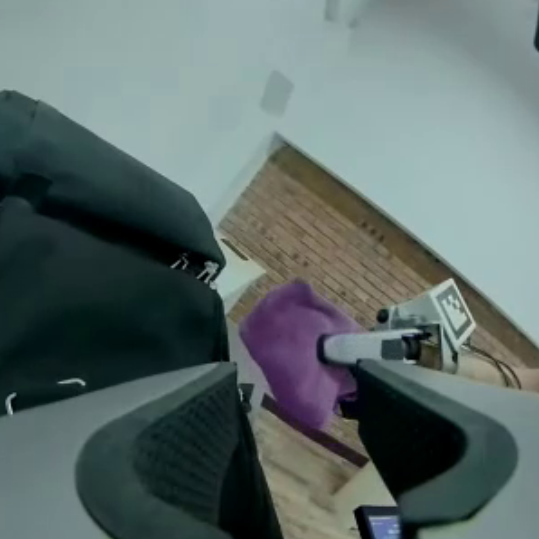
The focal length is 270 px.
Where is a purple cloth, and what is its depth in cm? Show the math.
Pixel: (284, 328)
Opposite edges: (272, 386), (339, 310)
Size in pixels = sqrt((339 - 272)**2 + (386 - 310)**2) = 101 px
Actual size ~ 8.3 cm
Depth = focal length * actual size / size in pixels = 270 * 8.3 / 101 = 22.2 cm
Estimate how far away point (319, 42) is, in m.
1.36
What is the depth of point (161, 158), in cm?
108.3
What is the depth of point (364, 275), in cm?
162.5
